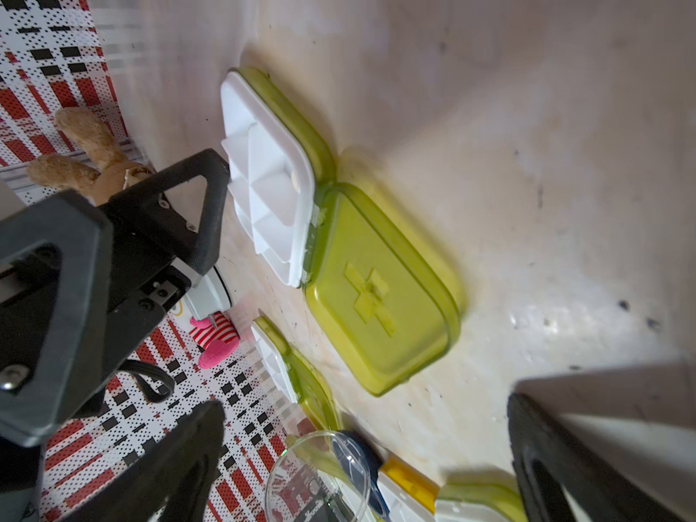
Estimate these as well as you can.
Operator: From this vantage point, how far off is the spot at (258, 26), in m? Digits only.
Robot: 0.120
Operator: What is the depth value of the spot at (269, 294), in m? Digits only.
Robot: 0.286
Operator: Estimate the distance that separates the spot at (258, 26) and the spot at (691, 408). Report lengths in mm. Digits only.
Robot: 172
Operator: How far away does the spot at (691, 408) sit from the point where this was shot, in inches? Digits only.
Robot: 2.3
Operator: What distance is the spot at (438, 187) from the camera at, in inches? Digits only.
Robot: 3.3
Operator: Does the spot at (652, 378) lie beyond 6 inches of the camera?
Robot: no
